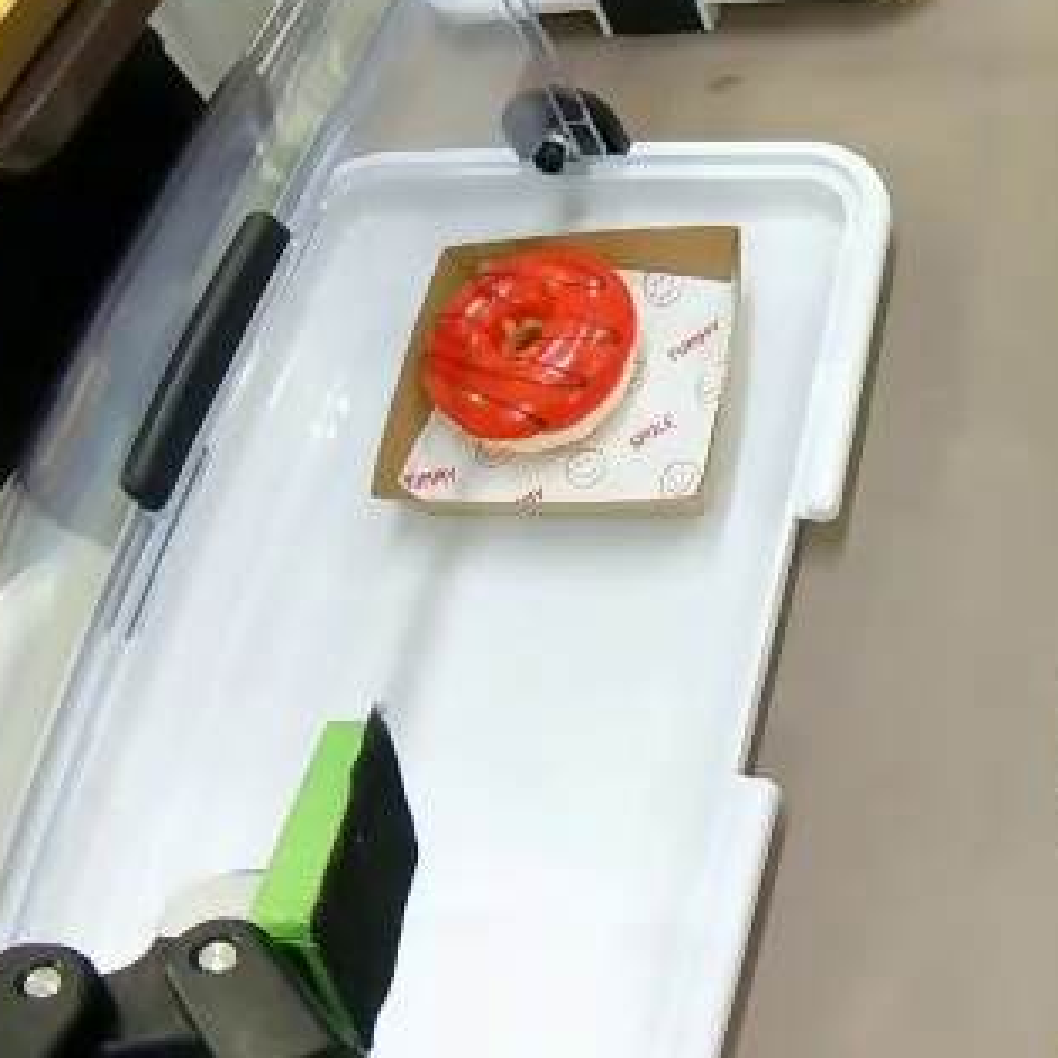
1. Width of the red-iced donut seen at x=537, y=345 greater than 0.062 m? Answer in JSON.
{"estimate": true}
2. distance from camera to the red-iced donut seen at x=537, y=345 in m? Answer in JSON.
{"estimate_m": 0.500}
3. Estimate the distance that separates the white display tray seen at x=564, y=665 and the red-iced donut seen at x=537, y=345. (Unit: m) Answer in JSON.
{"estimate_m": 0.132}
